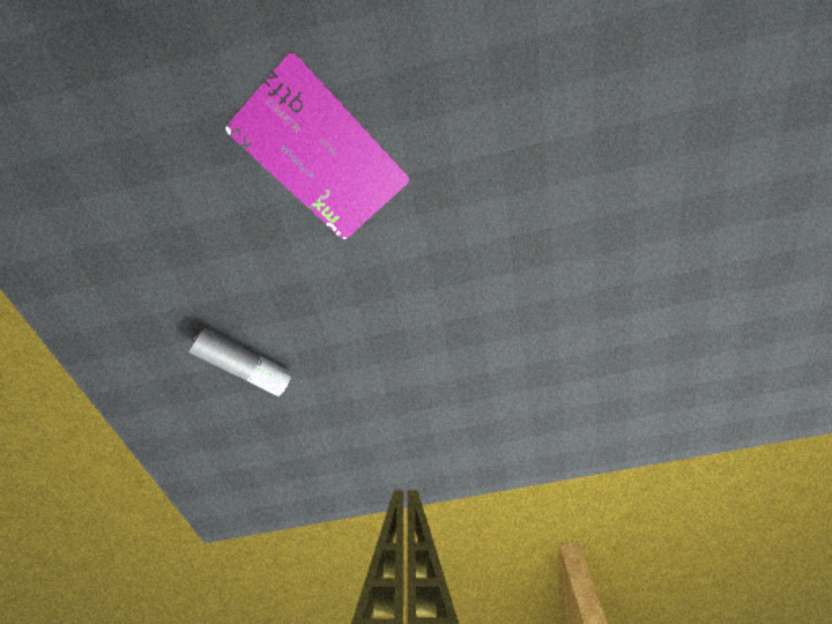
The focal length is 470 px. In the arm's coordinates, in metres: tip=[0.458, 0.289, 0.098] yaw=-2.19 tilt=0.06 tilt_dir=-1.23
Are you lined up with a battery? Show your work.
Battery: pixel (239, 361)
Where the gripper would land: (397, 239)
Offset right in the picture ≈ -0.103 m
Offset up in the picture ≈ -0.078 m
Picture right, in the arm's axes = (cos(yaw), sin(yaw)) = (cos(-2.19), sin(-2.19)) = (-0.580, -0.814)
Picture up, in the arm's axes = (-sin(yaw), cos(yaw)) = (0.814, -0.580)
Move = offset right · picture right + offset up · picture up = -0.103 · (-0.580, -0.814) + (-0.078) · (0.814, -0.580) = (-0.004, 0.129) m
Target = tip + move = (0.458, 0.289) + (-0.004, 0.129) = (0.454, 0.418) m
Length of the move = √((-0.004)² + 0.129²) = 0.129 m
Lined up (within 0.02 m)? 0.129 ≥ 0.02, so no
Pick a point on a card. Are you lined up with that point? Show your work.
Card: pixel (316, 148)
Where the gripper would land: (397, 239)
Offset right in the picture ≈ -0.043 m
Offset up in the picture ≈ 0.054 m
Picture right, in the arm's axes = (cos(yaw), sin(yaw)) = (cos(-2.19), sin(-2.19)) = (-0.580, -0.814)
Picture up, in the arm's axes = (-sin(yaw), cos(yaw)) = (0.814, -0.580)
Move = offset right · picture right + offset up · picture up = -0.043 · (-0.580, -0.814) + 0.054 · (0.814, -0.580) = (0.069, 0.004) m
Target = tip + move = (0.458, 0.289) + (0.069, 0.004) = (0.527, 0.293) m
Length of the move = √(0.069² + 0.004²) = 0.069 m
Lined up (within 0.02 m)? 0.069 ≥ 0.02, so no
